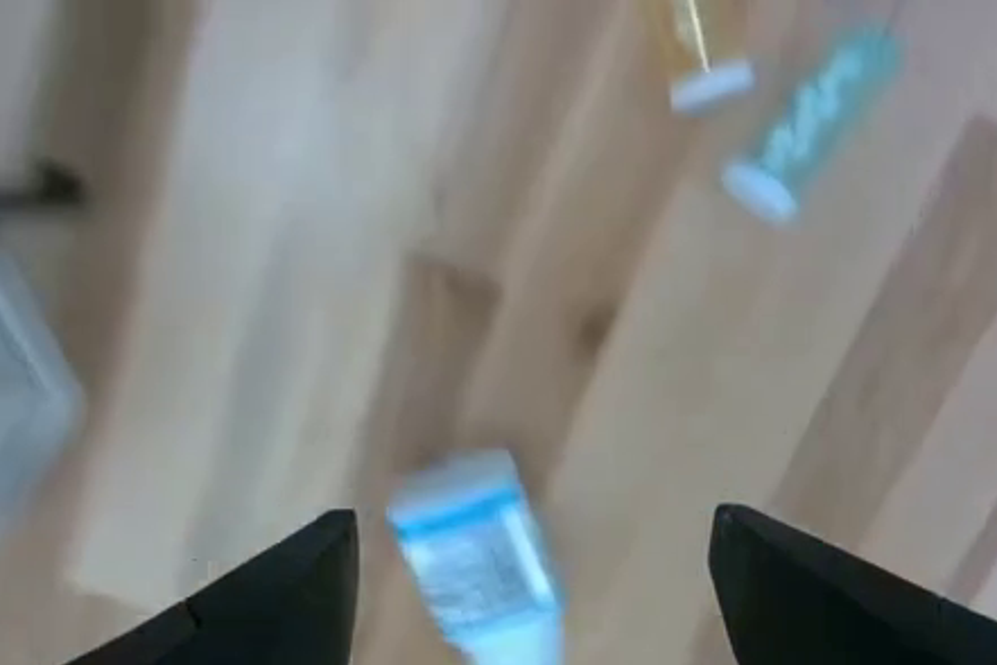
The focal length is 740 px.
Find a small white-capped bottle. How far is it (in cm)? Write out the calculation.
Position in the image: (469, 534)
Opposite edges: (426, 598), (547, 552)
Span in the image = √((547 - 426)² + (598 - 552)²) = 129 px
Real span ≈ 4.8 cm
Depth = focal length · real span / span in the image = 740 · 4.8 / 129 = 27.5 cm
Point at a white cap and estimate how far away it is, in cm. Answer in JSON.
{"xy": [514, 654], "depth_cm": 28.0}
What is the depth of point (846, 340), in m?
0.281
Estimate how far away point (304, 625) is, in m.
0.080
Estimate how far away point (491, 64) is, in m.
0.253
